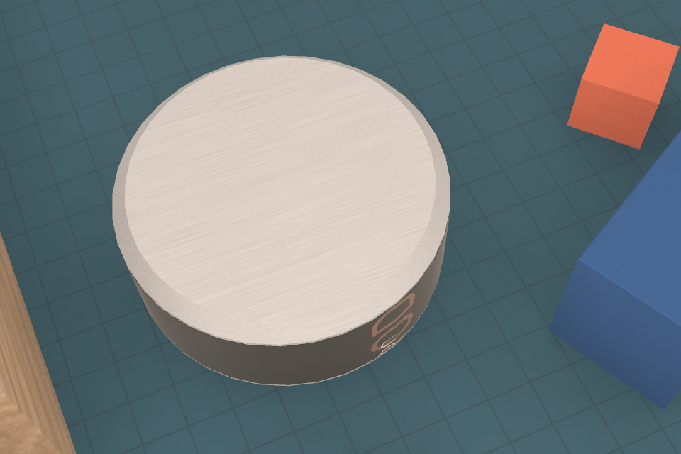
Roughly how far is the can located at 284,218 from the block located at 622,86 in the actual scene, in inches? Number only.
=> 4.1
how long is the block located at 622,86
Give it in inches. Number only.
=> 1.2
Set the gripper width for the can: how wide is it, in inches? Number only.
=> 3.2
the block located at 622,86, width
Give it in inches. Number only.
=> 0.9
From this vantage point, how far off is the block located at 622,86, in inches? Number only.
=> 10.4
